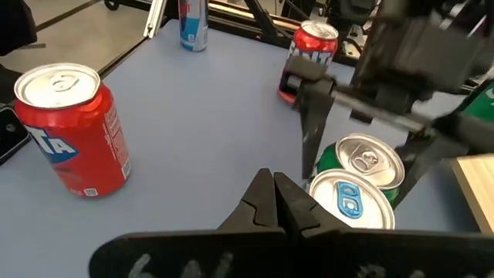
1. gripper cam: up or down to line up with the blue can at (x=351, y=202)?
Down.
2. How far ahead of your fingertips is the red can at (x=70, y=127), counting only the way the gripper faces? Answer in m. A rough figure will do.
Around 0.08 metres.
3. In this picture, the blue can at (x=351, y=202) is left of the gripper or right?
Right.
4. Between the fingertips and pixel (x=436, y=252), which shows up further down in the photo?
Pixel (x=436, y=252).
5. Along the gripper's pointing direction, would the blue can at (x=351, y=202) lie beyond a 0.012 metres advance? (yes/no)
Yes.
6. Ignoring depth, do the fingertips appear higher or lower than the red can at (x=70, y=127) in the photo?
Lower.
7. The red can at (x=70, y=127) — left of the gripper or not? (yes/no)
Yes.
